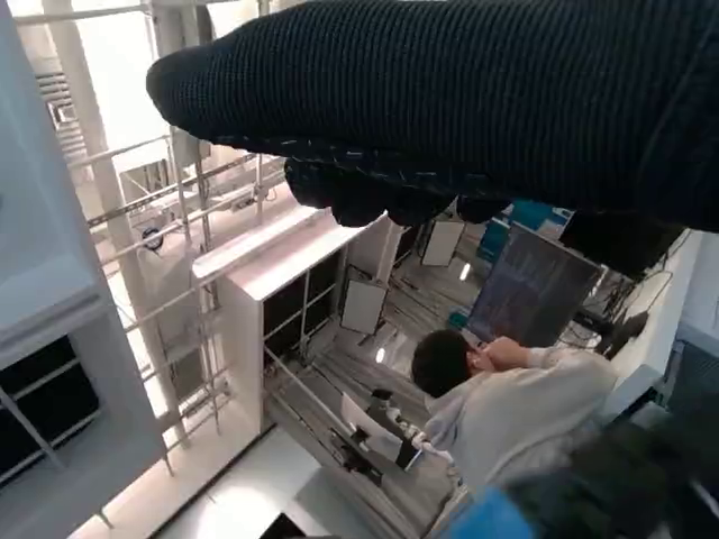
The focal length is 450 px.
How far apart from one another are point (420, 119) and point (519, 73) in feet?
0.05

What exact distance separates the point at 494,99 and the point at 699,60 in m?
0.02

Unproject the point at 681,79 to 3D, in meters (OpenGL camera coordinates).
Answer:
(0.037, 0.021, -0.051)

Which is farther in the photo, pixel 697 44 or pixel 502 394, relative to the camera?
pixel 502 394

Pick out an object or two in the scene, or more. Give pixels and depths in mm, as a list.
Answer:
- person (506, 410): 1076 mm

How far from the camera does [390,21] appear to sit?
0.221ft

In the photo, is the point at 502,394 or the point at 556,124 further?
the point at 502,394

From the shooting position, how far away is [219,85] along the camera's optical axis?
3.16 inches

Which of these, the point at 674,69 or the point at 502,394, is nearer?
the point at 674,69

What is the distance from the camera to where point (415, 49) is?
0.07 meters

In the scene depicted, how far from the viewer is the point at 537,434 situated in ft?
3.40

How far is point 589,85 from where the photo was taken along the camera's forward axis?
0.187 feet

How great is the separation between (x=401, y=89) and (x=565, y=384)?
114.3cm

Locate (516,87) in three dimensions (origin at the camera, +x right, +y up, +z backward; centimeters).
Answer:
(2.2, 2.5, -6.1)

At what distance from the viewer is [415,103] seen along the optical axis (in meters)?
0.07

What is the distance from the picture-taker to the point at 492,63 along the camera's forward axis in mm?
62

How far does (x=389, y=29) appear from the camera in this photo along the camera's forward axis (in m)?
0.07

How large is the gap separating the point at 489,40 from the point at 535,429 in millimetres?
1134
